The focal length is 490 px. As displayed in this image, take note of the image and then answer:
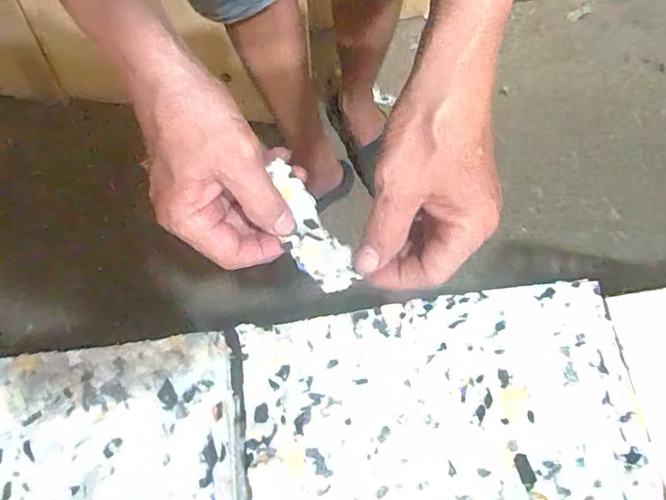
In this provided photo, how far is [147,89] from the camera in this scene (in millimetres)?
261

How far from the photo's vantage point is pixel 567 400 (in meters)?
0.28

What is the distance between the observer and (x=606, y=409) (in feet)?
0.91

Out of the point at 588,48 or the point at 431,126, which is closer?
the point at 431,126

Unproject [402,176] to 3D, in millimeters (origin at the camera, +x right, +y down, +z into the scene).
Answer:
(36, -37, 249)

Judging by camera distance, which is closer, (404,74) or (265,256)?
(265,256)

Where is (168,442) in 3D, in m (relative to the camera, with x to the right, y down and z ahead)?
(-0.098, 0.115, 0.303)

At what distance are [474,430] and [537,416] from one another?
0.120 feet

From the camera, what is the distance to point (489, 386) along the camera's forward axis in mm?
288

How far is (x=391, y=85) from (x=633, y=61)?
496 millimetres

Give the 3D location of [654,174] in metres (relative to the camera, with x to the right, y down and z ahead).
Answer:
(0.600, -0.141, 0.890)

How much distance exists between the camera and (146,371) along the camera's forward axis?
0.32 metres

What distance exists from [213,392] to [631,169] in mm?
896

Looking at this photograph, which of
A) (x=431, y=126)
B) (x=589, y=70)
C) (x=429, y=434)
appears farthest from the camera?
(x=589, y=70)

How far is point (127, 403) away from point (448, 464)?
197 mm

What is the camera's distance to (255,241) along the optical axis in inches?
12.09

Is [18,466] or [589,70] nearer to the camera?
[18,466]

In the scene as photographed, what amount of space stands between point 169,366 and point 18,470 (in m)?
0.10

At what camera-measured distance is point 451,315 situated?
0.30 metres

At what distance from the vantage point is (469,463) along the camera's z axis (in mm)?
280

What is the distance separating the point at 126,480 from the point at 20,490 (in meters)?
0.06

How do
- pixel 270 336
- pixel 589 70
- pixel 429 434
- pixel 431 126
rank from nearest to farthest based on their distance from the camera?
1. pixel 431 126
2. pixel 429 434
3. pixel 270 336
4. pixel 589 70

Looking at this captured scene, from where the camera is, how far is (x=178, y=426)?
30.4cm
